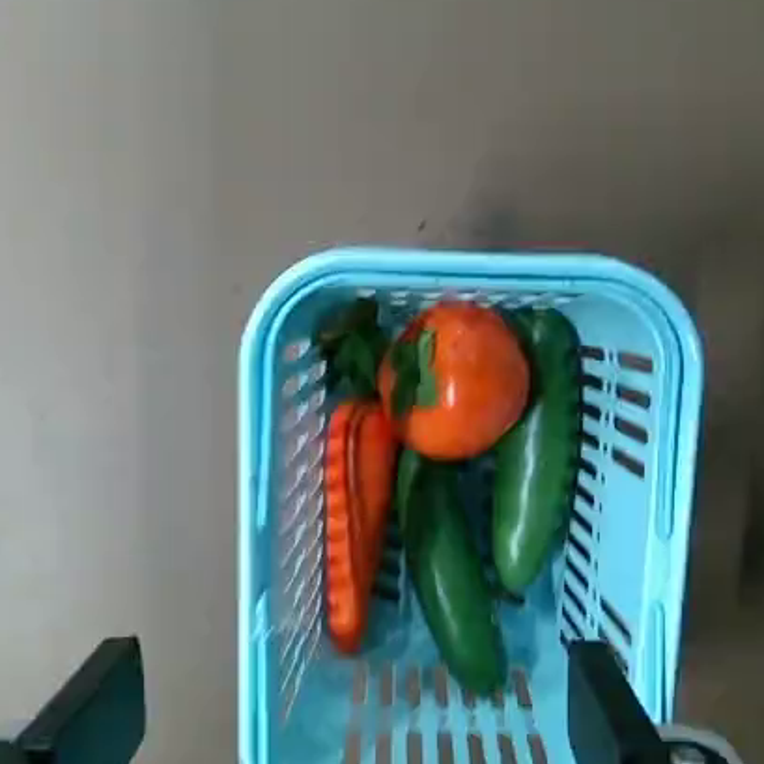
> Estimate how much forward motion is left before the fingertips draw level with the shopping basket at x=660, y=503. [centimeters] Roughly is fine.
17
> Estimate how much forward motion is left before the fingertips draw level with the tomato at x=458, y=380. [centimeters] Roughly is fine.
23
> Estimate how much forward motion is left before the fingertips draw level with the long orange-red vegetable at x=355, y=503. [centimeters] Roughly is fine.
27
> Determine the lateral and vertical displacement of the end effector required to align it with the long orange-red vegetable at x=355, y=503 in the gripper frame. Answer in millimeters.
left 19, down 42
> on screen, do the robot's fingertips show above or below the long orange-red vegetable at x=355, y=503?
below
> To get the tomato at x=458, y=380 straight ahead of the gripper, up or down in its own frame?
up
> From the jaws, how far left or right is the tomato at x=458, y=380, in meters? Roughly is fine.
right 0.04
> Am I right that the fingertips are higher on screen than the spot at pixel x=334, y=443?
no
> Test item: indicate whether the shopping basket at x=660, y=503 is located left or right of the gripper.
right
